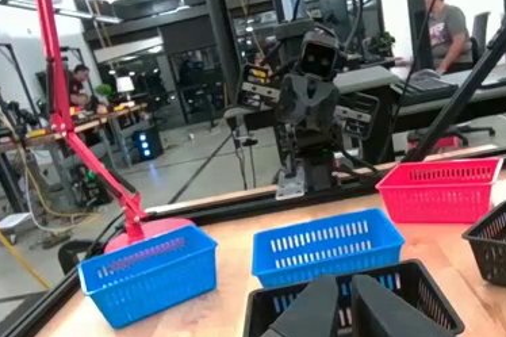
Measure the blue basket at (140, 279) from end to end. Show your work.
Actual size ~ 13.7 cm
Endpoints: (92, 298), (214, 255)
Size in the image = sqrt((214 - 92)**2 + (298 - 255)**2) = 129 px
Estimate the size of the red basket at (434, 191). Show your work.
Actual size ~ 13.6 cm
Endpoints: (382, 195), (490, 190)
Size in the image = sqrt((490 - 382)**2 + (195 - 190)**2) = 108 px
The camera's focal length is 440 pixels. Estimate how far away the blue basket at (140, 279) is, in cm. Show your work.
Depth = focal length * actual size / size in the image = 440 * 13.7 / 129 = 46.7 cm
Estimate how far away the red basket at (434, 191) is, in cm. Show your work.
Depth = focal length * actual size / size in the image = 440 * 13.6 / 108 = 55.4 cm
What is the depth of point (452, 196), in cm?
56.0
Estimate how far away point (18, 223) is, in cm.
398.8
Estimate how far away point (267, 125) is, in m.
1.176
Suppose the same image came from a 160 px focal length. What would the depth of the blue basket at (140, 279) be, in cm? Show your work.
Depth = focal length * actual size / size in the image = 160 * 13.7 / 129 = 17.0 cm
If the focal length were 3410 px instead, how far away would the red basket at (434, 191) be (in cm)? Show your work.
Depth = focal length * actual size / size in the image = 3410 * 13.6 / 108 = 429.4 cm
